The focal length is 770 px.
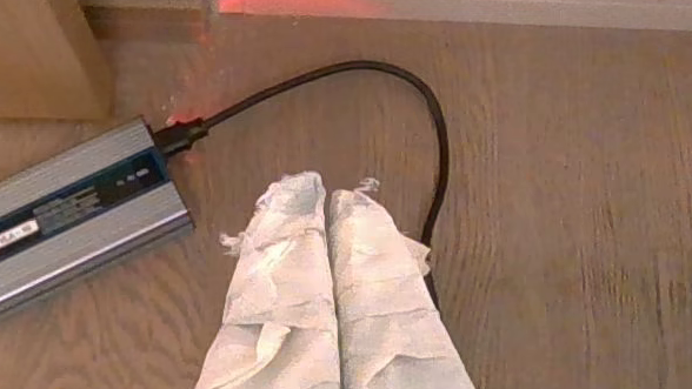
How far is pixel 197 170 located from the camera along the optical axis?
728 mm

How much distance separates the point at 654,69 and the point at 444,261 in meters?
0.287

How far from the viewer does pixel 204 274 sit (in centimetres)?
69.7

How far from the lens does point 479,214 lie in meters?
0.730

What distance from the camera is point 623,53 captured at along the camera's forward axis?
79.3 cm

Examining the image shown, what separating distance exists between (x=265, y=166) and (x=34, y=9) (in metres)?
0.266

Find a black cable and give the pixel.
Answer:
(440, 128)

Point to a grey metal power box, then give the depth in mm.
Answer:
(58, 220), 650 mm

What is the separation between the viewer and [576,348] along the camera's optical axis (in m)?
0.697

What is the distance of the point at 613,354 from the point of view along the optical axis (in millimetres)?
698

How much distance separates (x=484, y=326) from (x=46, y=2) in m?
0.455

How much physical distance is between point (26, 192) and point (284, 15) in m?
0.312

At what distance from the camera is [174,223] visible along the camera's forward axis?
2.192ft

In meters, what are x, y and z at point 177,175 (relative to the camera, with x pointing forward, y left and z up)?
(0.726, 0.166, 0.018)

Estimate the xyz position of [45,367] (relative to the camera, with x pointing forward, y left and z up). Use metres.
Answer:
(0.659, 0.276, -0.158)

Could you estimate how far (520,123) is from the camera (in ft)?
2.497
